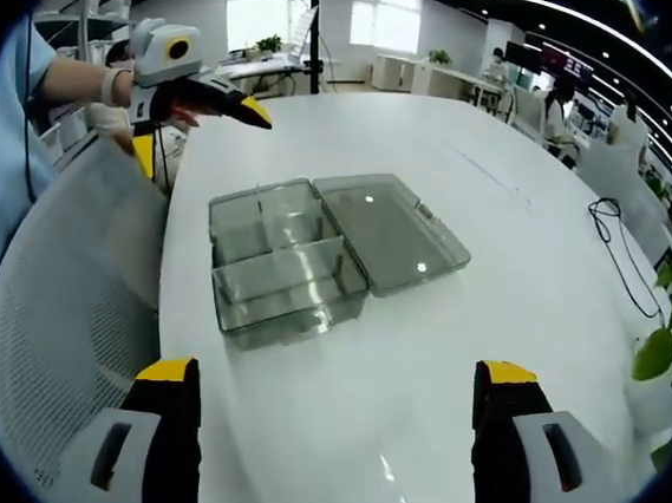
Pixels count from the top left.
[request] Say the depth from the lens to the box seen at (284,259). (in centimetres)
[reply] 20.2 cm
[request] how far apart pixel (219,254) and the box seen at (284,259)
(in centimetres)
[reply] 6.0 cm
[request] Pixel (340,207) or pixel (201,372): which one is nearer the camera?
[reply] pixel (201,372)
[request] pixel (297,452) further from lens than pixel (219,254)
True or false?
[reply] false
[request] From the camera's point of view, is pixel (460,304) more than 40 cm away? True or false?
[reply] false
